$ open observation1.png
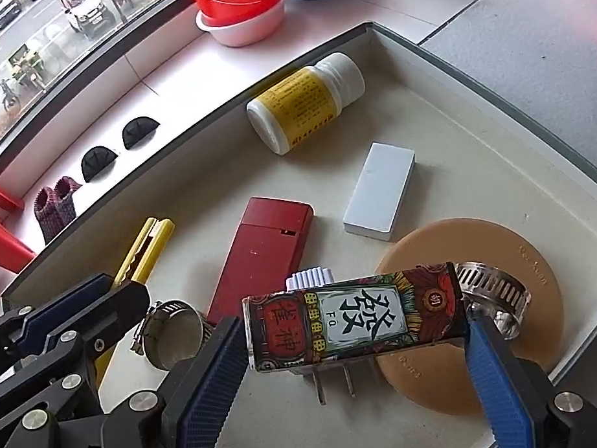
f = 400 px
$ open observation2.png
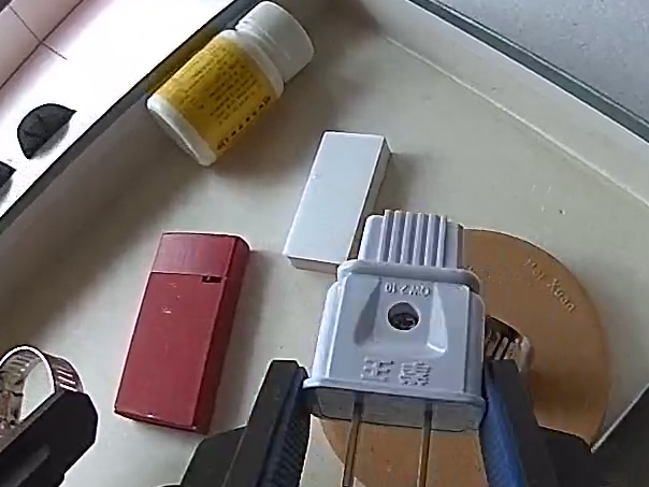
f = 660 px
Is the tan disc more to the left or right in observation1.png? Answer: right
